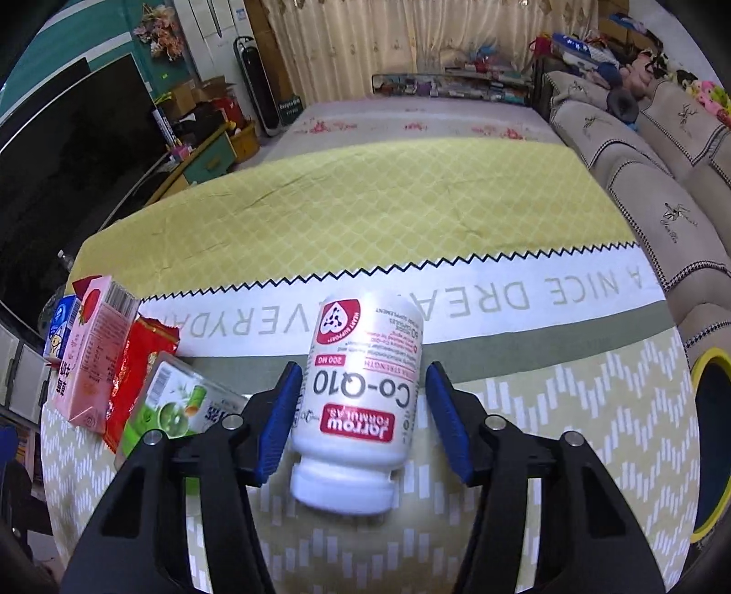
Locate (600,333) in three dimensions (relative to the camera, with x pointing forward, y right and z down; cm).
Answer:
(12.6, 14.7, 2.1)

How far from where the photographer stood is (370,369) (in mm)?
95

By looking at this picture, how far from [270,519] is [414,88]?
2438 mm

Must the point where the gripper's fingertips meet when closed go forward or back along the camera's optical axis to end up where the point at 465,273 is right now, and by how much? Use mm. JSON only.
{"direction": "forward", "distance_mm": 32}

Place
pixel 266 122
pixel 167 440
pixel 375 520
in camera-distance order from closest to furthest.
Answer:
pixel 167 440
pixel 375 520
pixel 266 122

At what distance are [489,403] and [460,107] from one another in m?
2.06

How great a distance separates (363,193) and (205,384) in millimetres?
162

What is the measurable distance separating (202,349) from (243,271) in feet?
0.20

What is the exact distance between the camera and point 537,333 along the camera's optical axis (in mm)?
135

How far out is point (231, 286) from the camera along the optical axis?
0.18 meters

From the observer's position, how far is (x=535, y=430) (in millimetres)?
110

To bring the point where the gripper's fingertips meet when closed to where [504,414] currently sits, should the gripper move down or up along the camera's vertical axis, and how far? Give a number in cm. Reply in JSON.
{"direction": "down", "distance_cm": 2.0}

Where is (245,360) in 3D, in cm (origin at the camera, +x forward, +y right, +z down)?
(15.2, -6.9, 3.6)

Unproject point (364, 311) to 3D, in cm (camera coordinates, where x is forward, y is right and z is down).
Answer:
(10.5, 0.1, 0.4)

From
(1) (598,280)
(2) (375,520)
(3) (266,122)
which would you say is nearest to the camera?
(2) (375,520)

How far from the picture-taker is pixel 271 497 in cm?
11.0

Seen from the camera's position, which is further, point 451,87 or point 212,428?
point 451,87

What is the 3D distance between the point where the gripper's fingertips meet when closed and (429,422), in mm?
38

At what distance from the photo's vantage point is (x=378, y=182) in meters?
0.20

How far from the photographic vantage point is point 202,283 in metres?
0.19

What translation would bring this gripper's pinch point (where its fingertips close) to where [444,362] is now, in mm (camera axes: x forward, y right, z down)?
(7, 40, -4)

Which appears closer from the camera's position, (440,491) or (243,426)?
(243,426)

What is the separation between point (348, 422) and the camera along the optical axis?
0.09 metres

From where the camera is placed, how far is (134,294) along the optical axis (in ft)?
0.65

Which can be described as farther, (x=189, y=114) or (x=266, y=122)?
(x=266, y=122)

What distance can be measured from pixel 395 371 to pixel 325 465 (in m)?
0.04

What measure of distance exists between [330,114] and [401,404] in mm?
2162
